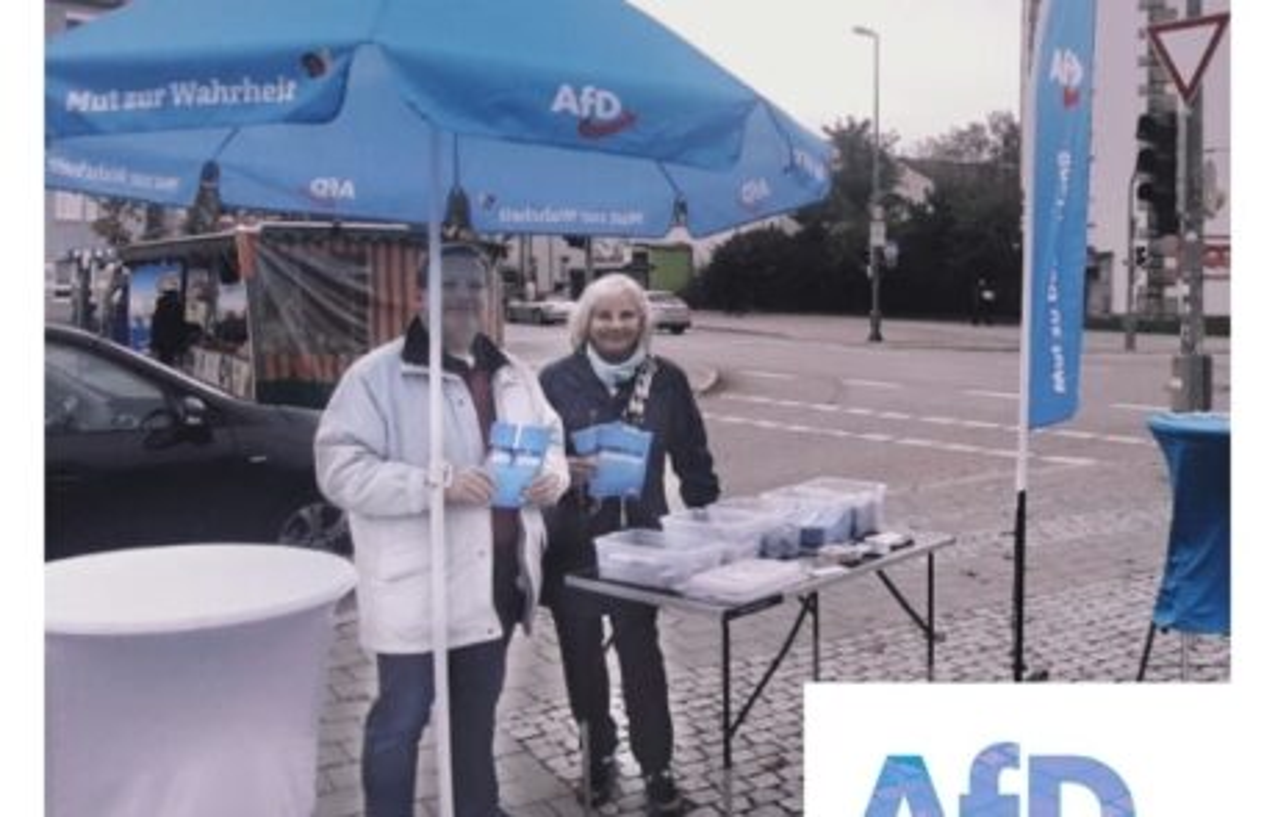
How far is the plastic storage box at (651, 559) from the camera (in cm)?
339.8
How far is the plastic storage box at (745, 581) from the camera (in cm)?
329.4
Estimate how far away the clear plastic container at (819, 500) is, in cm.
403.5
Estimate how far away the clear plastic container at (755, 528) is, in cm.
372.9
